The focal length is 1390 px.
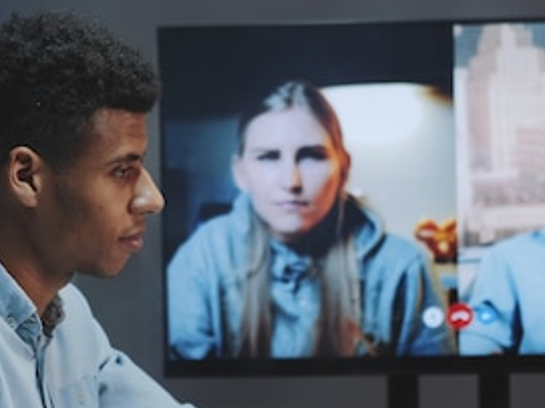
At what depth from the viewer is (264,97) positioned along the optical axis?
2.53 meters

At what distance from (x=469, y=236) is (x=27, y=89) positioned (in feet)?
4.14

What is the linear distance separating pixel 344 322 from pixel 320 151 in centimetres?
31

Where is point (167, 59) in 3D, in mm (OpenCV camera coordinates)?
(-190, -263, 2534)

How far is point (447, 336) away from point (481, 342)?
0.20ft

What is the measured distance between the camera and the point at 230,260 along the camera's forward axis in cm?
254

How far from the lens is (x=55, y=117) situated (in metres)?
1.42

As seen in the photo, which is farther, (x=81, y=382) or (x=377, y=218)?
(x=377, y=218)

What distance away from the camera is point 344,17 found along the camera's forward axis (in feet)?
10.4

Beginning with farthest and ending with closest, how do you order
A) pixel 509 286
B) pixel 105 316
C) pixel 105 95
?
pixel 105 316, pixel 509 286, pixel 105 95

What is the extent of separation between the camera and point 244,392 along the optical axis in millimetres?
3216

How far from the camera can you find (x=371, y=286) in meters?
2.52

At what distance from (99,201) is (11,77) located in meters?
0.16

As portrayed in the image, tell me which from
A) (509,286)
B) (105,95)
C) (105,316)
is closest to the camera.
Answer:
(105,95)

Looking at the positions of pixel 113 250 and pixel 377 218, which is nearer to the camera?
pixel 113 250

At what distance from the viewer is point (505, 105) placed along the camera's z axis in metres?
2.51

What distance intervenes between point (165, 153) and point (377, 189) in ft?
1.28

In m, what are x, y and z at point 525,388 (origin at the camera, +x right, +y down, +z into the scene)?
(0.58, 0.42, 3.17)

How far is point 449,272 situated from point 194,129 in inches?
20.8

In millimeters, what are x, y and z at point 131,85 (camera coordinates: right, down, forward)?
(-146, -123, 1445)

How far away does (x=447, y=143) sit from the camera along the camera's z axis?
252cm

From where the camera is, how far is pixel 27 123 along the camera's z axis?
1417 millimetres

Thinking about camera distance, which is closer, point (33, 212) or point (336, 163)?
point (33, 212)
